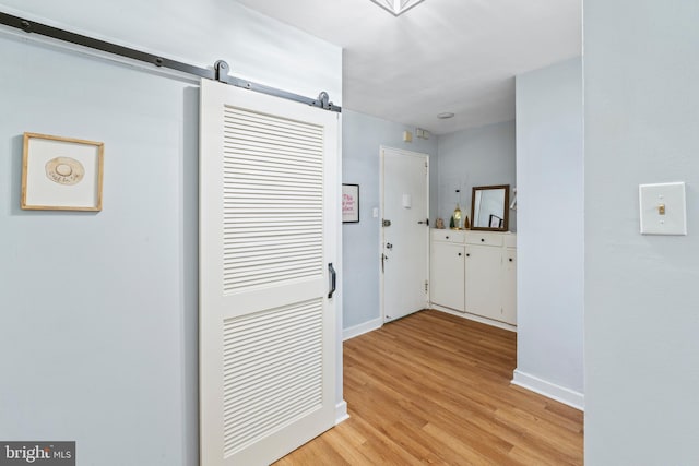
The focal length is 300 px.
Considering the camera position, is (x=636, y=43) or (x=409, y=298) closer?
(x=636, y=43)

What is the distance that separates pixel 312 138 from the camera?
1805 millimetres

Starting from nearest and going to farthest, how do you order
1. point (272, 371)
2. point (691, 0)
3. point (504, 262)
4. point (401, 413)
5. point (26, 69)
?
point (691, 0) < point (26, 69) < point (272, 371) < point (401, 413) < point (504, 262)

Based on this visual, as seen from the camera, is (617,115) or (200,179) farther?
(200,179)

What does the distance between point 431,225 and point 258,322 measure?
3345 millimetres

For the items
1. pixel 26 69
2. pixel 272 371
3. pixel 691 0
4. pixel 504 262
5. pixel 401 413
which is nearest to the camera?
pixel 691 0

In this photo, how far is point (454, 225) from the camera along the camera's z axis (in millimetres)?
4234

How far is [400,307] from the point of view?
396cm

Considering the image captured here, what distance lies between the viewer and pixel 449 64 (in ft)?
7.53

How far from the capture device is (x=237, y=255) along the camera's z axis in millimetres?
1538

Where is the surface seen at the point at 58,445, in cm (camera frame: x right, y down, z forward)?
(-111, 81, 115)

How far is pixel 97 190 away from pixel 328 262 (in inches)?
46.5

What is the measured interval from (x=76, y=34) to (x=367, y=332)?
131 inches

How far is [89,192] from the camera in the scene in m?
1.19

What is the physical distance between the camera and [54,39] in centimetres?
112

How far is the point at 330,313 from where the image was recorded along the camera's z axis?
1.93 m

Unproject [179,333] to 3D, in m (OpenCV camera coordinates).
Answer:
(-0.80, 0.47, 1.41)

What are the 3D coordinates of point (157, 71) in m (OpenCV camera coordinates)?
(-0.85, -0.72, 1.34)

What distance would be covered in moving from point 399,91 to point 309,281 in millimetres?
2011

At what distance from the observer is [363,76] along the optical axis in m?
2.50

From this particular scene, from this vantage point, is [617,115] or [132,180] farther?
[132,180]

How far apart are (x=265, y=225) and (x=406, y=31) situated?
1.47 m

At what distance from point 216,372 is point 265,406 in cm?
38
